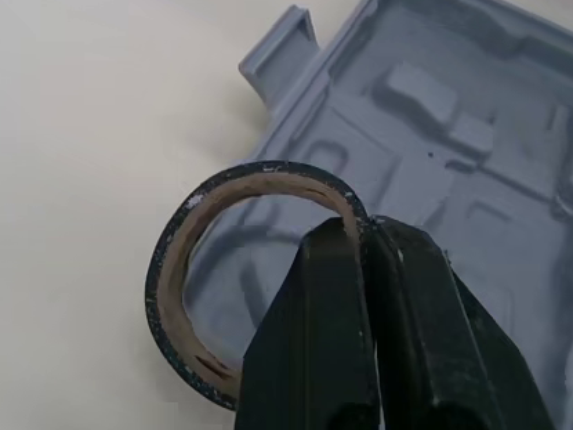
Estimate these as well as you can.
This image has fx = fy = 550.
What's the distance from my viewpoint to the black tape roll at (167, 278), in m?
It's roughly 0.126 m from the lens.
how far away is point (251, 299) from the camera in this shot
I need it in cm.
It's 15.5 cm away.
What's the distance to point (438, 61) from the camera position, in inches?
8.6 in.
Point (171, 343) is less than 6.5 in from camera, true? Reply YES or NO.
YES
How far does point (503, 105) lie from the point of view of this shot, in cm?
Around 21.1 cm.
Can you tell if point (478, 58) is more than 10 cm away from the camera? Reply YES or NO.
YES
